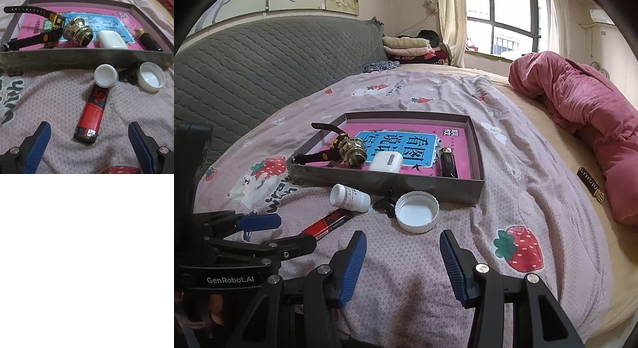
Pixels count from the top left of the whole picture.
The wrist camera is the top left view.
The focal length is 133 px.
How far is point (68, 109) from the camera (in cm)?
15.3
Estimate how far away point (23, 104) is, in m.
0.140
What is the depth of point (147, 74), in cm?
20.6
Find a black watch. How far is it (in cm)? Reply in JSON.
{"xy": [33, 10], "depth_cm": 19.7}
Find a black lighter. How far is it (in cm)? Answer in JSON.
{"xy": [148, 41], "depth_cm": 22.8}
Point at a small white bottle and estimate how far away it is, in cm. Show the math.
Position in the image: (106, 77)
Edge pixels: (93, 76), (118, 76)
Size in the image = 118 - 93 = 25 px
Physical size ≈ 2.9 cm
Depth = focal length · physical size / size in the image = 133 · 2.9 / 25 = 15.4 cm
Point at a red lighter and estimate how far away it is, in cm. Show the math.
Position in the image: (94, 113)
Edge pixels: (82, 110), (102, 117)
Size in the image = √((102 - 82)² + (117 - 110)²) = 21 px
Physical size ≈ 2.4 cm
Depth = focal length · physical size / size in the image = 133 · 2.4 / 21 = 15.2 cm
